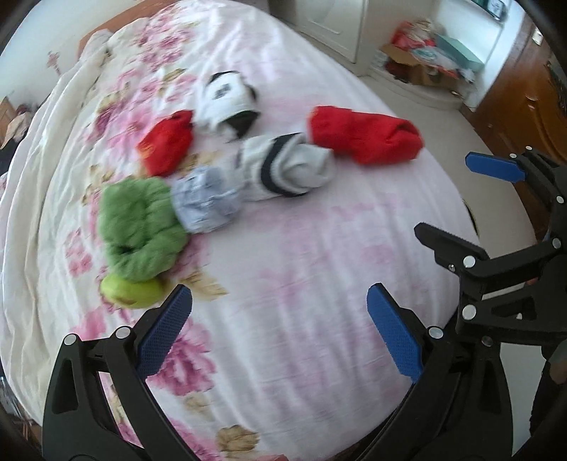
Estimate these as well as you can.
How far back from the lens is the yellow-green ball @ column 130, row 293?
About 15.0 cm
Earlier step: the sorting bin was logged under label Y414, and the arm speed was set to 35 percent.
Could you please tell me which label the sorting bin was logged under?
The sorting bin was logged under label Y414.
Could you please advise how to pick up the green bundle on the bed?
Grip it gently around the middle.
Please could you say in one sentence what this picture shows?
It shows black robotic grippers with blue pads near a group of colourful, soft-looking bundles on a floral bed sheet.
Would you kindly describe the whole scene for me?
Several soft-looking bundles in red, green, grey, yellow-green and black and white lie on a bed with a pink floral sheet. Black gripper parts with blue pads reach in from the bottom and right edges. Behind the bed there is a pale floor with a cardboard box and other items on it.
